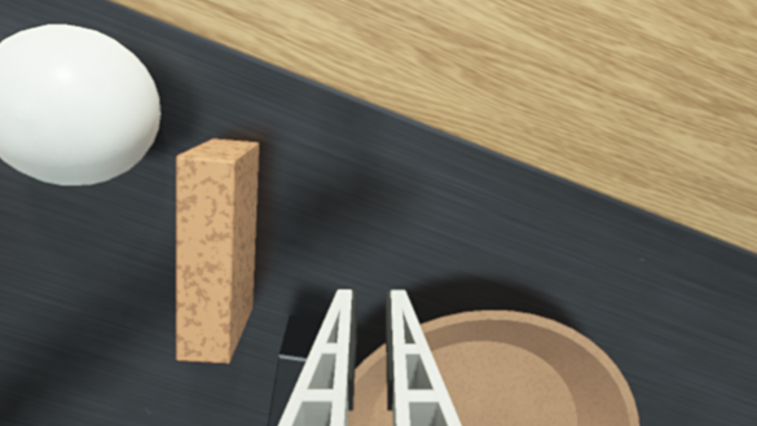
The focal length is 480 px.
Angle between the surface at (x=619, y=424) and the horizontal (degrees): 37
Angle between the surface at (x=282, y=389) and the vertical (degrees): 89
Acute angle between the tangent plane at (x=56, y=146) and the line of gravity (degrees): 65
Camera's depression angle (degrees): 73
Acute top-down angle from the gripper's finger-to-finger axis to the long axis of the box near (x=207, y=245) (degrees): 85
